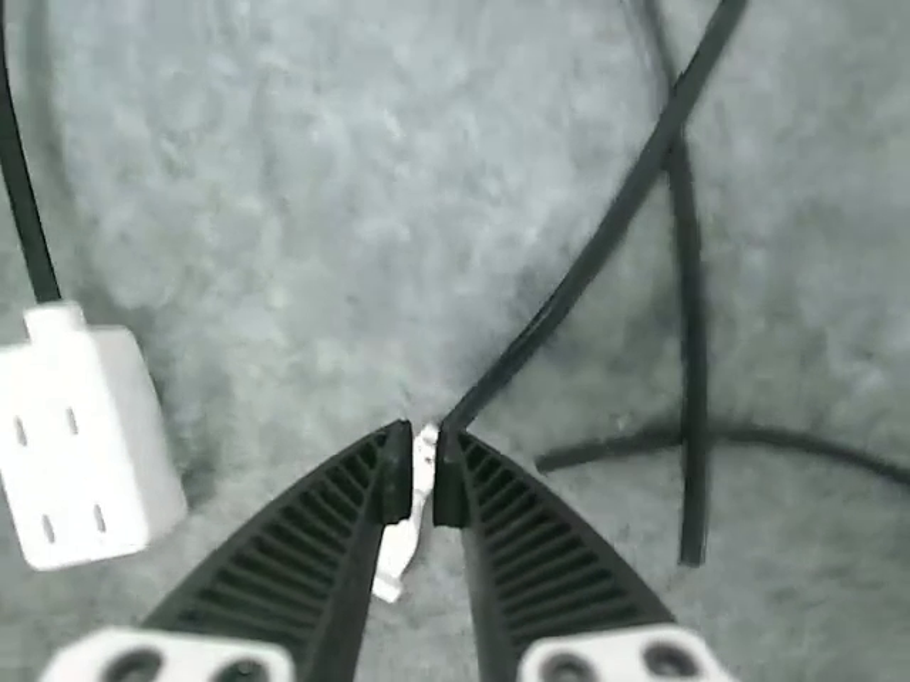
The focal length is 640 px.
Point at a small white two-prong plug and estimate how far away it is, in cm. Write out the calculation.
Location: (400, 546)
Opposite edges: (384, 600), (430, 424)
Size in pixels = sqrt((430 - 384)**2 + (600 - 424)**2) = 182 px
True size ~ 4.4 cm
Distance = focal length * true size / size in pixels = 640 * 4.4 / 182 = 15.5 cm
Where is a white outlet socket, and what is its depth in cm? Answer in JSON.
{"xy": [78, 442], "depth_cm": 13.6}
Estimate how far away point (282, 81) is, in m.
0.151
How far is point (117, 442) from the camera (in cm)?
13.7
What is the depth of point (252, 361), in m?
0.154
